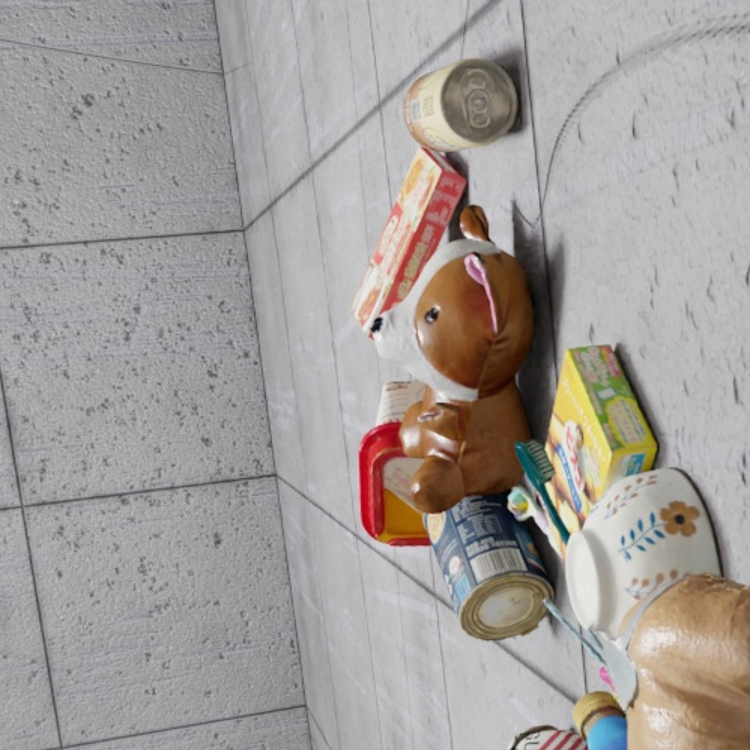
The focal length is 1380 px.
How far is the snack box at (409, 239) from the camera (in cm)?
114.5
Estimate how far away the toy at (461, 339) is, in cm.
98.8
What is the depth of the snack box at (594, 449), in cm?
85.5
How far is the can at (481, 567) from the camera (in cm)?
105.3
